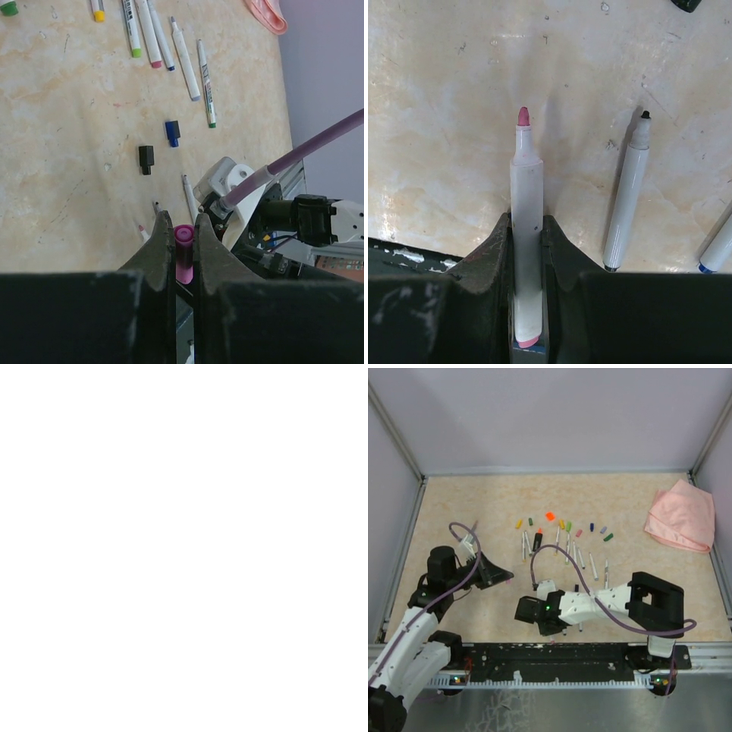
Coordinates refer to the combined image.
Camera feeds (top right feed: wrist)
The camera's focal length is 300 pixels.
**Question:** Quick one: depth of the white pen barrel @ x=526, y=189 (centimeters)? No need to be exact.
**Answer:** 12 cm or so.

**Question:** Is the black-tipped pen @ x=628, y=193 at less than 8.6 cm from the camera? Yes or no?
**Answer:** no

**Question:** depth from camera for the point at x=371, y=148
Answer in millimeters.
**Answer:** Around 130 mm.

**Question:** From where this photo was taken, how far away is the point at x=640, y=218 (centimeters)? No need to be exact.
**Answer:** I'd say 15 cm.

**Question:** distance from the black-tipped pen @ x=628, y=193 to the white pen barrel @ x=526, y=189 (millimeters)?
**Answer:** About 47 mm apart.

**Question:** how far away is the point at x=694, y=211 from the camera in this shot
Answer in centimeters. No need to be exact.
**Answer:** I'd say 15 cm.

